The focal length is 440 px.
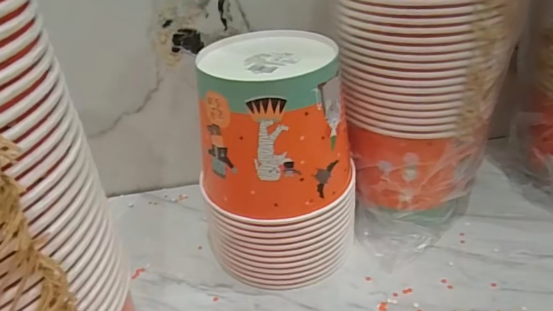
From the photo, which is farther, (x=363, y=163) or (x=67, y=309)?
(x=363, y=163)

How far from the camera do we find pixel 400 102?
1.368ft

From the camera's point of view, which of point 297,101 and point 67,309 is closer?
point 67,309

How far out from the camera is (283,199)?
1.317ft

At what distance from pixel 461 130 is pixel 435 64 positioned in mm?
78

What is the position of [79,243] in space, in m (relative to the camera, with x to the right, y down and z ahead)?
(-0.125, 0.056, 0.279)

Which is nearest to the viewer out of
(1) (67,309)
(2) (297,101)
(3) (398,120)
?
(1) (67,309)

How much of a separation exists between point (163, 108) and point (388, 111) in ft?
0.938

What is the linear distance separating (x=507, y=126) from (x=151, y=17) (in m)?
0.475

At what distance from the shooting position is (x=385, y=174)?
47.0 cm

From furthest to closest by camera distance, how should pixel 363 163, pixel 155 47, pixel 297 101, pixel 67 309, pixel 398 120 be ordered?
1. pixel 155 47
2. pixel 363 163
3. pixel 398 120
4. pixel 297 101
5. pixel 67 309

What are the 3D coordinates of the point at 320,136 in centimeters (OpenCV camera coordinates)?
(3.9, -1.7, 38.8)

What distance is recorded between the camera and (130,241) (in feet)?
1.731

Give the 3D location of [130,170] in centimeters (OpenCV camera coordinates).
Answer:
(-20.2, 2.1, 60.8)

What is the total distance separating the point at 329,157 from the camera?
40.4 cm

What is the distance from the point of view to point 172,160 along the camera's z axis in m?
0.598

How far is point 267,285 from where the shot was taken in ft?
1.485

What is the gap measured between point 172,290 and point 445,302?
0.276 m

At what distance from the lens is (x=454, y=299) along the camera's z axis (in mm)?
427

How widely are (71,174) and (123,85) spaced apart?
11.81 inches

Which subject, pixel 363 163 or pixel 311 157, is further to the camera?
pixel 363 163

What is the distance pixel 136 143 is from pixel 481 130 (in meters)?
0.418

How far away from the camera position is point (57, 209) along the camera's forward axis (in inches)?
10.52
